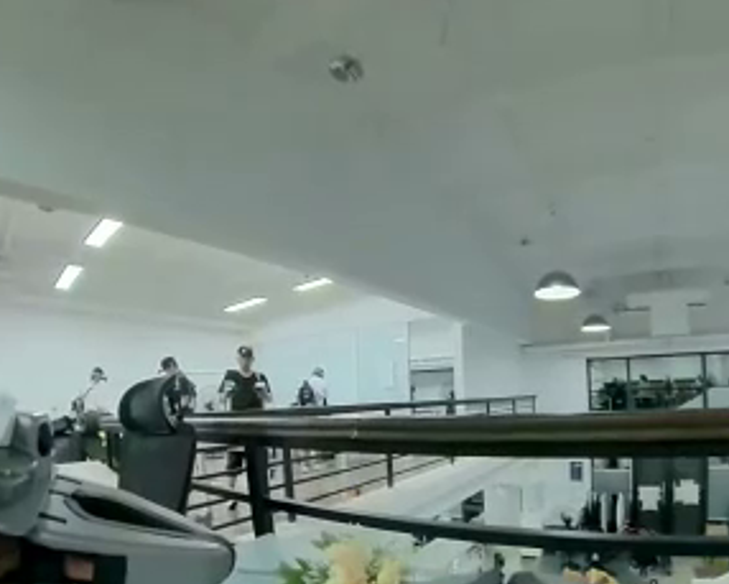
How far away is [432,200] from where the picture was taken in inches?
163.83

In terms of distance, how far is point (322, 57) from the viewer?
2.821m

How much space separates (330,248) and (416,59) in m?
1.653

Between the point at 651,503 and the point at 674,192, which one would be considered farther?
the point at 651,503

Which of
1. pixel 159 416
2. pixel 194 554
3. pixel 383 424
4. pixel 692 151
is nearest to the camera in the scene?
pixel 194 554

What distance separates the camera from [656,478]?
4788mm

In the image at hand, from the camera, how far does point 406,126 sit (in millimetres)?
3411

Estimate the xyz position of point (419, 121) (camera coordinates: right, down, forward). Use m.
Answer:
(0.396, -1.468, 3.335)

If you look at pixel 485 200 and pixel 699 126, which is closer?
pixel 699 126

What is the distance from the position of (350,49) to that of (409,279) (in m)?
2.280

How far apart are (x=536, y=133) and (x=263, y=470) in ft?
11.146

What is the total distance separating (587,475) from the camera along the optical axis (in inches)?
223.21

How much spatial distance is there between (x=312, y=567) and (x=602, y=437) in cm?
49.6

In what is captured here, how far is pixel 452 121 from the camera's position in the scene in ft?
10.780

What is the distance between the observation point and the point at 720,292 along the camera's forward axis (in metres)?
3.939

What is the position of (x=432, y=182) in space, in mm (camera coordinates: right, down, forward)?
(652, -1150, 4072)

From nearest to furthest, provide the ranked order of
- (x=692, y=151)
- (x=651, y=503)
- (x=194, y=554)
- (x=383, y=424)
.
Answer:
(x=194, y=554)
(x=383, y=424)
(x=692, y=151)
(x=651, y=503)

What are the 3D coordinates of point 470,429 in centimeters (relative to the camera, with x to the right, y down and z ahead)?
(18.1, 24.6, 64.7)

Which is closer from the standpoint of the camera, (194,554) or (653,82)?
(194,554)

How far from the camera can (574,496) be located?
5.568 meters

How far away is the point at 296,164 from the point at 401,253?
141.1cm

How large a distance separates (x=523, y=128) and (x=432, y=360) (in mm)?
3549

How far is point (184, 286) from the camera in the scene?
610.7cm
